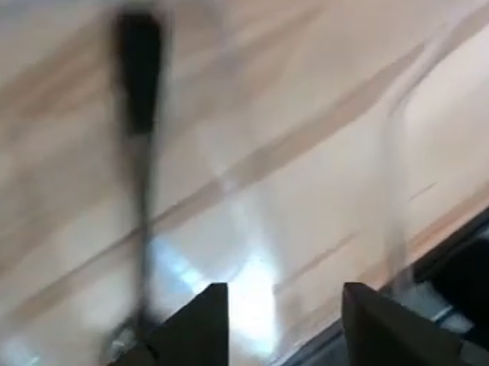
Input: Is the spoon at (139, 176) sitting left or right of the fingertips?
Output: Left
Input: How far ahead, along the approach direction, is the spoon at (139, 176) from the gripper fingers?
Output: 10.2 centimeters
